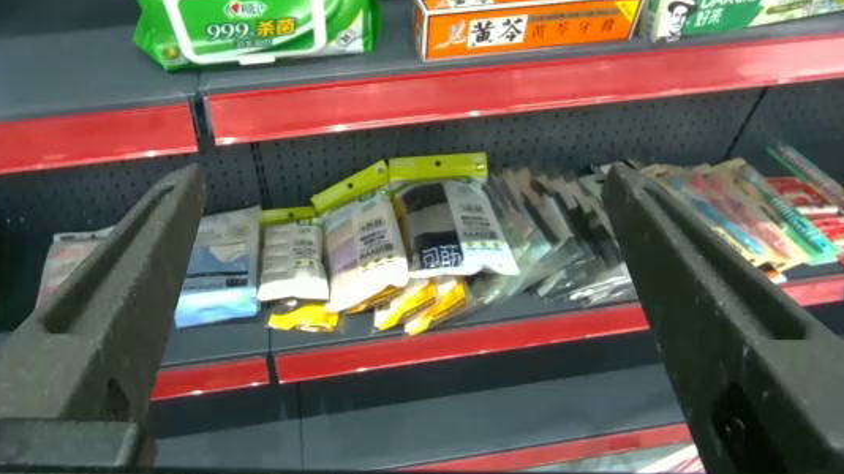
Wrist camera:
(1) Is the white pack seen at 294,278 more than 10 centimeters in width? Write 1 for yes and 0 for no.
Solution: 0
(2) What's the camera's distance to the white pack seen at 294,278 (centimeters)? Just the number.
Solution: 74
